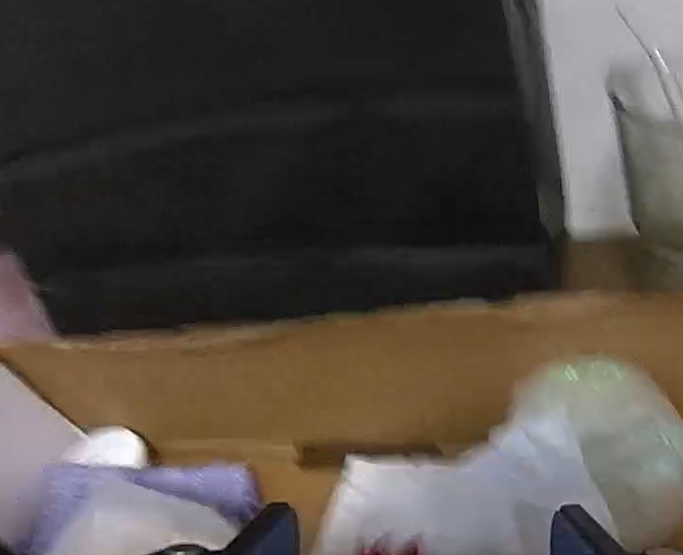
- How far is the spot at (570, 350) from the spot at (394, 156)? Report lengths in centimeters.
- Somewhere around 9.0 centimeters.
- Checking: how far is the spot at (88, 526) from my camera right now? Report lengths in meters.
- Somewhere near 0.221 meters.
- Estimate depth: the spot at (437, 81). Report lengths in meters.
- Roughly 0.222 meters from the viewpoint.
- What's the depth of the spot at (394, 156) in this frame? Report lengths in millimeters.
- Depth: 247 millimeters.
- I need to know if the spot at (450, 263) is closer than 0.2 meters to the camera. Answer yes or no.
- No
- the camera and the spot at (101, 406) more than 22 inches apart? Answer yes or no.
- No
